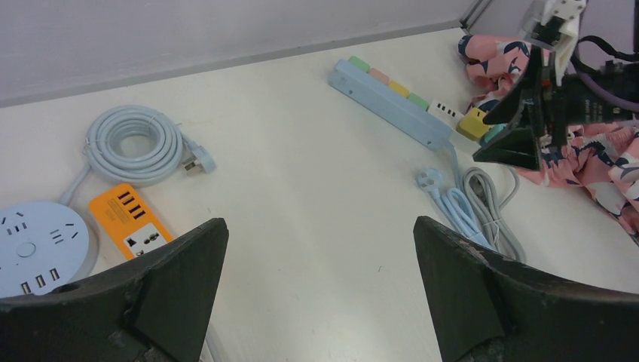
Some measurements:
### Name the side of the orange socket block at (x=136, y=222) where the round blue power strip isn't, left or right.
1) left
2) right
2

### To bring the orange socket block at (x=136, y=222) into the middle of the view after focusing on the round blue power strip, should I tell the operator to pan left or right?
1) left
2) right
2

